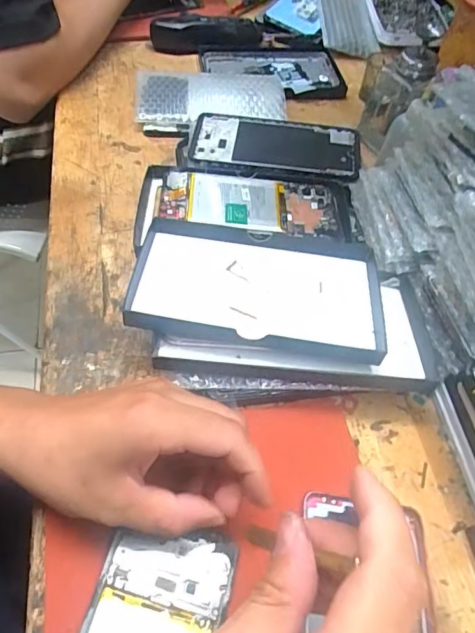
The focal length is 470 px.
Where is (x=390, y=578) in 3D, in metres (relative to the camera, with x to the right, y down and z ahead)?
(0.046, 0.080, 0.150)

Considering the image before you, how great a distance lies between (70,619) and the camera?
25.4 centimetres

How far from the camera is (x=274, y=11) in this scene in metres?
0.60

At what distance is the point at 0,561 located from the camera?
376 mm

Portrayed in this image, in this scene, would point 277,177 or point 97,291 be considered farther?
point 277,177

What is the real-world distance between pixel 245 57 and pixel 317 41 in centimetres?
9.4

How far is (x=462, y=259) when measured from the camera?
1.092 feet

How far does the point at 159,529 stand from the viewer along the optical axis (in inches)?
9.98

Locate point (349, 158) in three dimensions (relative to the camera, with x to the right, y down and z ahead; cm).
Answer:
(10.4, -14.8, 44.7)

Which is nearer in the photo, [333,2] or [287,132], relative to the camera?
[287,132]

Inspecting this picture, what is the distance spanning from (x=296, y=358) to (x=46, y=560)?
19.4 cm

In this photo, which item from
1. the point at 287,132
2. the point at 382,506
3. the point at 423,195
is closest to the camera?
the point at 382,506

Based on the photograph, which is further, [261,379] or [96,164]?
[96,164]

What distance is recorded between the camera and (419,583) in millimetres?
151

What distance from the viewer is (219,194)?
410mm

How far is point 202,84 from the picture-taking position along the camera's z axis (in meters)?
0.52

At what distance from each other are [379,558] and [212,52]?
58.5 cm

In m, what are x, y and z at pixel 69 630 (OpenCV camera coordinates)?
(-0.090, 0.167, 0.251)

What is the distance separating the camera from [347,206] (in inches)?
16.98

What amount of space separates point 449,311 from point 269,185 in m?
0.18

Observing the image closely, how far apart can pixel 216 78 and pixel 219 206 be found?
223mm

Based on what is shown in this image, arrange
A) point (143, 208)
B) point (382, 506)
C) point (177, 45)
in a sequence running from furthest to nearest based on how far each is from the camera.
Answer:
point (177, 45), point (143, 208), point (382, 506)

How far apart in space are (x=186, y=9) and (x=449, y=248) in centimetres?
50.2
